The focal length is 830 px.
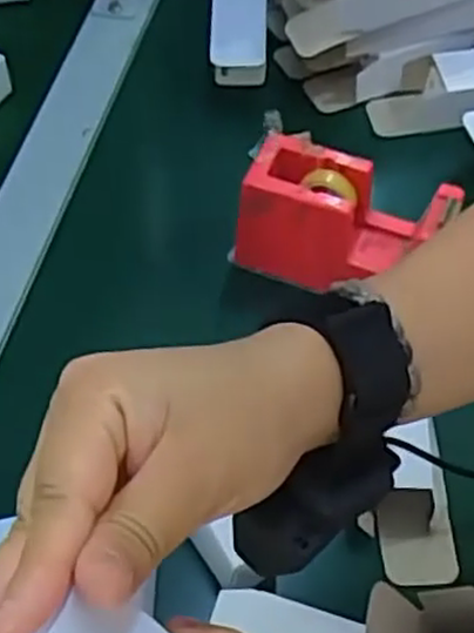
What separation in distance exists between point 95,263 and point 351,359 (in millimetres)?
490

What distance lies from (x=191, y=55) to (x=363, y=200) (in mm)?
362

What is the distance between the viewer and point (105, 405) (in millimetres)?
222

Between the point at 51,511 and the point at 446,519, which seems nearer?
the point at 51,511

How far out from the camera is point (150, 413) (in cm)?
22.2

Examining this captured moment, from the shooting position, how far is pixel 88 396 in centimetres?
22.4

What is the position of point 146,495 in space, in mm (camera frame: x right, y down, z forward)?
(-24, 47, 217)

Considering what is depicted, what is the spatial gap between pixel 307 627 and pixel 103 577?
0.764ft

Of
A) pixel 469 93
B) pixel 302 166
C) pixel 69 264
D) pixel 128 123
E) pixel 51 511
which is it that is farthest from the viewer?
pixel 128 123

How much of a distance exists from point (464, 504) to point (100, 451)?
1.070ft

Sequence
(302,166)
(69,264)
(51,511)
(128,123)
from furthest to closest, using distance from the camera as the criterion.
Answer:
(128,123)
(69,264)
(302,166)
(51,511)

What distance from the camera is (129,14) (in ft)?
2.45

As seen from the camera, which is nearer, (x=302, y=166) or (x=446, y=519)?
(x=446, y=519)

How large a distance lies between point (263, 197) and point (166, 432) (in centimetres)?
32.8

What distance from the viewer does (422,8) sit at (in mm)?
649

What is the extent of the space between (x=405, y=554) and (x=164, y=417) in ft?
0.96

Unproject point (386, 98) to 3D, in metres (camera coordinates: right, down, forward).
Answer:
(0.114, -0.166, 0.692)

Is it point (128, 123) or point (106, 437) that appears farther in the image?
point (128, 123)

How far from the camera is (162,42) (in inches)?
32.89

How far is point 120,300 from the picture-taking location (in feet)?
2.43

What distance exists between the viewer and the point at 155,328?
0.75 metres

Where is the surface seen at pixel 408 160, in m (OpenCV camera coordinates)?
(0.129, -0.115, 0.673)

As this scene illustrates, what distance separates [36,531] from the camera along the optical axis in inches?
7.90
